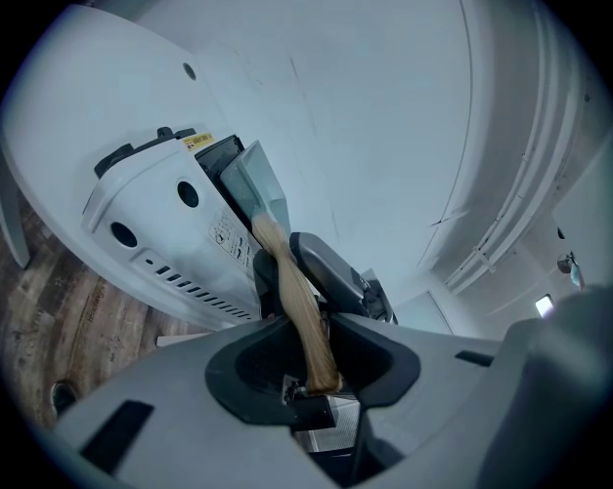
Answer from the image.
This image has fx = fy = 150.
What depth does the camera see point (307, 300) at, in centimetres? About 9.3cm.
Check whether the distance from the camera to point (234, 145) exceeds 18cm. yes
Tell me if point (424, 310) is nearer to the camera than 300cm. yes
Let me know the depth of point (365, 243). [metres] 1.136m.
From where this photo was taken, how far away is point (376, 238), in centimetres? Estimated at 112.9cm.
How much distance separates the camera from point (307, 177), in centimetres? The camera is 67.5cm from point (307, 177).
